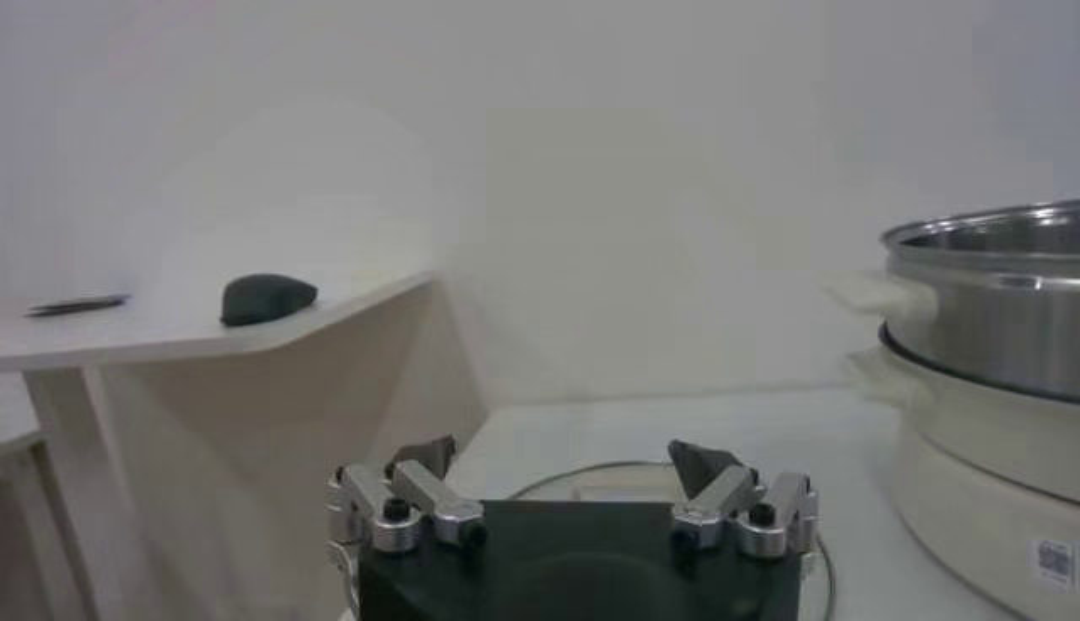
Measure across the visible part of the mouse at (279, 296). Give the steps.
Real span ≈ 9.0 cm
Edges: (223, 302), (315, 293)
Span in the image = √((315 - 223)² + (302 - 293)²) = 92 px
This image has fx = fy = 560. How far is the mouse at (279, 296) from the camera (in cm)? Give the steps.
Depth = focal length × real span / span in the image = 560 × 9.0 / 92 = 54.8 cm
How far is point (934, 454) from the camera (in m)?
0.364
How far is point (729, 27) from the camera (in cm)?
61.8
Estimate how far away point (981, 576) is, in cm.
34.1
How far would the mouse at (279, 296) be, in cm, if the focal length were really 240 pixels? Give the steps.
Depth = focal length × real span / span in the image = 240 × 9.0 / 92 = 23.5 cm
